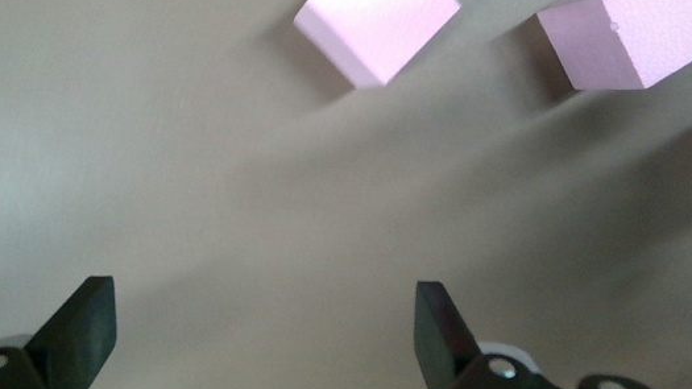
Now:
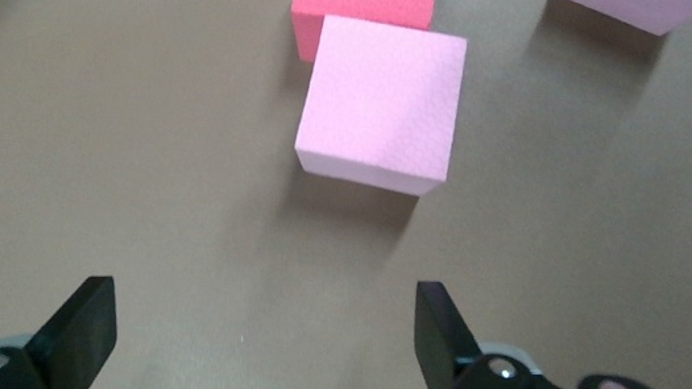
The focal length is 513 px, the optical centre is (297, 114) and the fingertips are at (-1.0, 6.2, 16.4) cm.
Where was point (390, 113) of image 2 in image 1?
[381, 21]
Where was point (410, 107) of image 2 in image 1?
[396, 26]
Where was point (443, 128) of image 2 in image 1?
[405, 53]
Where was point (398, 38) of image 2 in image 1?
out of view
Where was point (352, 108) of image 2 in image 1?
[359, 1]
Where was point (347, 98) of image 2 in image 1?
out of view
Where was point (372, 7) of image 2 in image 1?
out of view
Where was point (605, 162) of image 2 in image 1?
[482, 143]
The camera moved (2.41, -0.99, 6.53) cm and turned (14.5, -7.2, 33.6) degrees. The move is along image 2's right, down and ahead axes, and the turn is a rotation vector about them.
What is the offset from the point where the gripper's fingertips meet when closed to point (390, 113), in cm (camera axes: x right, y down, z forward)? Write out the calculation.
Same point in image 1: (381, 21)
Lens distortion: small
Corrected for the turn = (381, 21) rotated by (-14.5, 7.2, -33.6) degrees = (413, 95)
Disparity in x = 413 − 390 = 23 px
Pixels from centre = 413 − 297 = 116 px
Depth = (focal length × move right − pixels from centre × move ahead) / disparity = (513 × 2.41 − 116 × 6.53) / 23 = (1236.33 − 757.48) / 23 = 478.85 / 23 = 20.8 cm
Right of the camera = (x − centre x) × depth / focal length = (390 − 297) × 20.8 / 513 = 3.8 cm
Down from the camera = (y − centre y) × depth / focal length = (113 − 114) × 20.8 / 513 = 0.0 cm
Offset = (right, down, depth) − fingertips = (3.8, 0.0, 20.8) − (-1.0, 6.2, 16.4) = (4.8, -6.2, 4.4) cm
If I closed now, would that point be between the fingertips? no
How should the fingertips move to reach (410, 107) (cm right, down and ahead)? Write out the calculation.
Same point in image 1: (396, 26)
Lens distortion: small
Corrected for the turn = (396, 26) rotated by (-14.5, 7.2, -33.6) degrees = (429, 90)
Disparity in x = 429 − 410 = 19 px
Pixels from centre = 429 − 297 = 132 px
Depth = (focal length × move right − pixels from centre × move ahead) / disparity = (513 × 2.41 − 132 × 6.53) / 19 = (1236.33 − 861.96) / 19 = 374.37 / 19 = 19.7 cm
Right of the camera = (x − centre x) × depth / focal length = (410 − 297) × 19.7 / 513 = 4.3 cm
Down from the camera = (y − centre y) × depth / focal length = (107 − 114) × 19.7 / 513 = -0.3 cm
Offset = (right, down, depth) − fingertips = (4.3, -0.3, 19.7) − (-1.0, 6.2, 16.4) = (5.3, -6.5, 3.3) cm
If I closed now, would that point be between the fingertips? no
